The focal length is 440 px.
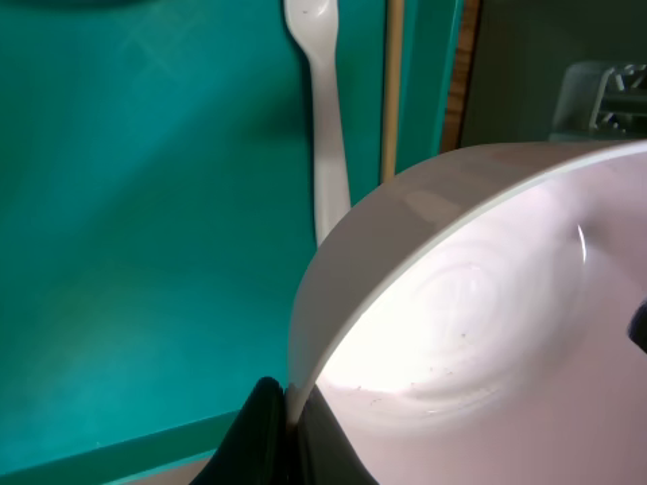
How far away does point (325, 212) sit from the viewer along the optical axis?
0.746ft

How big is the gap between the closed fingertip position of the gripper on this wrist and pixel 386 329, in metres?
0.04

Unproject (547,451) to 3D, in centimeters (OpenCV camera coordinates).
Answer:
(6.7, 6.3, 13.7)

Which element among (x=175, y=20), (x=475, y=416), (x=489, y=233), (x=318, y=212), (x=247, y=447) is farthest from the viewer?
(x=318, y=212)

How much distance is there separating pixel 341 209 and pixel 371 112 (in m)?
0.05

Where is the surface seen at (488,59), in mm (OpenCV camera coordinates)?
(88, -99, 244)

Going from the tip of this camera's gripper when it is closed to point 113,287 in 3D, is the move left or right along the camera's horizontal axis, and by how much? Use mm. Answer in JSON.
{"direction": "left", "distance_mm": 89}

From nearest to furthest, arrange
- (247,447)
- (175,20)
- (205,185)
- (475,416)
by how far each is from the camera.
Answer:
(247,447), (475,416), (175,20), (205,185)

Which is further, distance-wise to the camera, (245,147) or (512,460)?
(245,147)

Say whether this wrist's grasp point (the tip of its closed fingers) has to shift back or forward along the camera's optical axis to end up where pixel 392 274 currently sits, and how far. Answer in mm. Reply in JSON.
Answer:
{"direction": "back", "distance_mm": 26}

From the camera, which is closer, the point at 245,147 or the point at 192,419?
the point at 245,147

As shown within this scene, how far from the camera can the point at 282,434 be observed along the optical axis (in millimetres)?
73

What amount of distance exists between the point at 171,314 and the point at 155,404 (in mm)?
56

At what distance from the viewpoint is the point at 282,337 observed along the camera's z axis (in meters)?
0.25

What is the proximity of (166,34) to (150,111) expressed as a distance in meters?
0.03

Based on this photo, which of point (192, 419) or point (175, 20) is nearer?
point (175, 20)

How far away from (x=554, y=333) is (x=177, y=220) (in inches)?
6.13

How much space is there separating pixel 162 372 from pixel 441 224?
19.9 centimetres

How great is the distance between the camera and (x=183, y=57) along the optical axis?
0.576 feet

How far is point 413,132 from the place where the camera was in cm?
24.0

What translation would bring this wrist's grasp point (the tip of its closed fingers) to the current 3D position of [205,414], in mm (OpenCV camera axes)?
(-60, 66, 153)

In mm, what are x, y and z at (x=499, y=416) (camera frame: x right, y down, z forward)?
(56, 56, 144)

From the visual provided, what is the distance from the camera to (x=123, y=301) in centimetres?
20.0

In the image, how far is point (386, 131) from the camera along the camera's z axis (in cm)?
23.3

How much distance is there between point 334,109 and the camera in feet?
0.68

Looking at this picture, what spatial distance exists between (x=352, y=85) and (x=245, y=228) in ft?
0.29

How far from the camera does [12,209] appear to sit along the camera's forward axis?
16.5 centimetres
